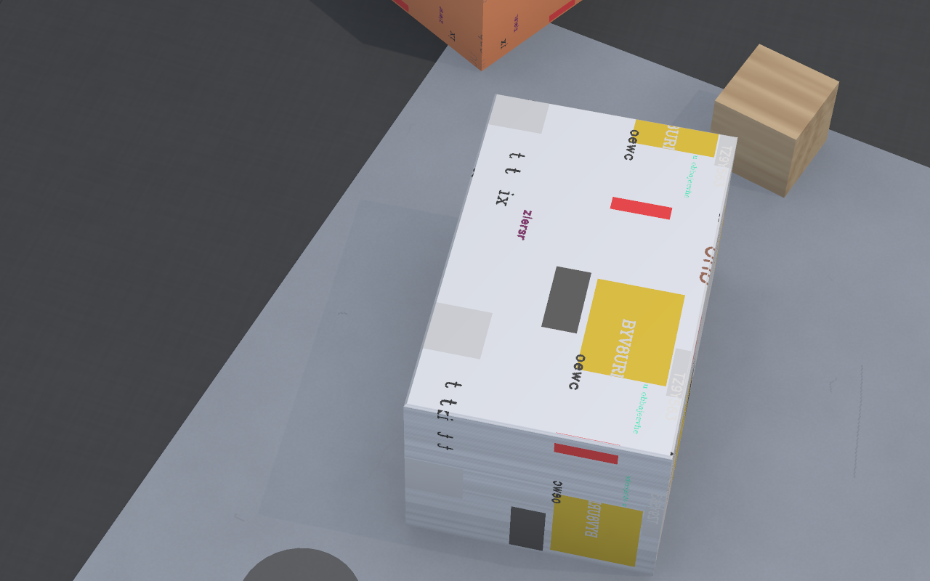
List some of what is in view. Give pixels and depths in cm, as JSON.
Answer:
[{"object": "block", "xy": [774, 118], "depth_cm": 74.2}]

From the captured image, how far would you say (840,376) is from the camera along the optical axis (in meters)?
0.719

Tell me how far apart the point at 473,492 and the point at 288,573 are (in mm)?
136

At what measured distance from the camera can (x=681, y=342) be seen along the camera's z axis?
643 mm

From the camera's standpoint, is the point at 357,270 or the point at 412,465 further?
the point at 357,270

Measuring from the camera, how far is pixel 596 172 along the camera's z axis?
2.230 ft

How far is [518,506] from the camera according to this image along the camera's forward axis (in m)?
0.659

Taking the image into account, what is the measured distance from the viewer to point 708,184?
67.7cm

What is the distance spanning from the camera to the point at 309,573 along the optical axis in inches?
20.87

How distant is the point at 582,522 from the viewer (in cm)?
65.8

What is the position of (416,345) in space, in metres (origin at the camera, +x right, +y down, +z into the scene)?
(-0.016, 0.018, 0.724)

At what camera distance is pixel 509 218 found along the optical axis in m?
0.669

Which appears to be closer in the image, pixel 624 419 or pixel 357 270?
pixel 624 419

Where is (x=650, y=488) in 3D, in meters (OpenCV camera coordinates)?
(0.053, 0.056, 0.634)

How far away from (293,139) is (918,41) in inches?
9.01

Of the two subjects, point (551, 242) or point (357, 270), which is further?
point (357, 270)

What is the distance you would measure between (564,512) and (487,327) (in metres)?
0.060

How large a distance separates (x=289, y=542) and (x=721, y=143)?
18.1 centimetres
